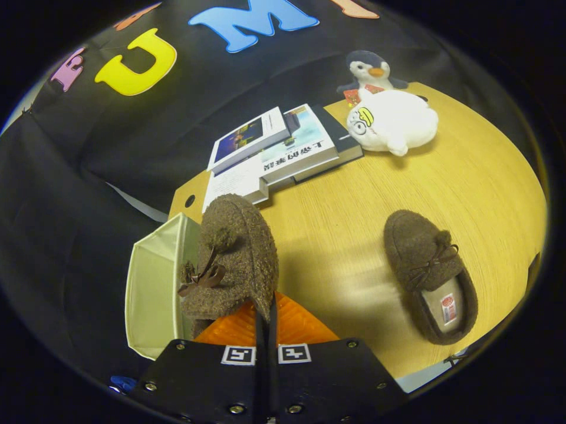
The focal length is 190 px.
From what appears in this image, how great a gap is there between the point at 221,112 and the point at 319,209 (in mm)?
560

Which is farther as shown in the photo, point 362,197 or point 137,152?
point 137,152

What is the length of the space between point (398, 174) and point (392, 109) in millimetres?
143

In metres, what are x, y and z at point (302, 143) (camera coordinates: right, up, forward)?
(0.043, 0.160, 0.375)

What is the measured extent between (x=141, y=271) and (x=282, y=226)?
32.1 centimetres

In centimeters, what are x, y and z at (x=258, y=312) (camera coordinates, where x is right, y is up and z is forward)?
(-1.4, -7.0, 10.2)

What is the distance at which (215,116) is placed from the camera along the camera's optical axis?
1.994ft

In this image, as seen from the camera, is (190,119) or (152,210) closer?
(190,119)

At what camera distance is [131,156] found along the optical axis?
25.04 inches

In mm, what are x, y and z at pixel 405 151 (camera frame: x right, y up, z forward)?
(219, 123, 276)

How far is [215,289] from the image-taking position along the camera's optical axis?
11.6 cm

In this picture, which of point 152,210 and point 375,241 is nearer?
point 375,241

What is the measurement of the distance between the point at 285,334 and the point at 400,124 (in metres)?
0.38

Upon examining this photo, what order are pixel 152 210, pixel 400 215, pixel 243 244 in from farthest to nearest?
1. pixel 152 210
2. pixel 400 215
3. pixel 243 244

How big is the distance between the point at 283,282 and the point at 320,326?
0.795 feet

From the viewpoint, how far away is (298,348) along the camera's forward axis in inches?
2.49

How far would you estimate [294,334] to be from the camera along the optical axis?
0.263 ft

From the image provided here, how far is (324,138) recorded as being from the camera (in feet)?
1.16

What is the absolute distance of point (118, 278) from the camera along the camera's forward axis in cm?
63.4

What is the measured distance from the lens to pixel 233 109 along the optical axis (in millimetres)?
598

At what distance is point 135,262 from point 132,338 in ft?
0.63

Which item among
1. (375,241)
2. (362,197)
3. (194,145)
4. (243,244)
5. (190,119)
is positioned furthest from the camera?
(194,145)

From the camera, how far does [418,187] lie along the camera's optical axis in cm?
27.9
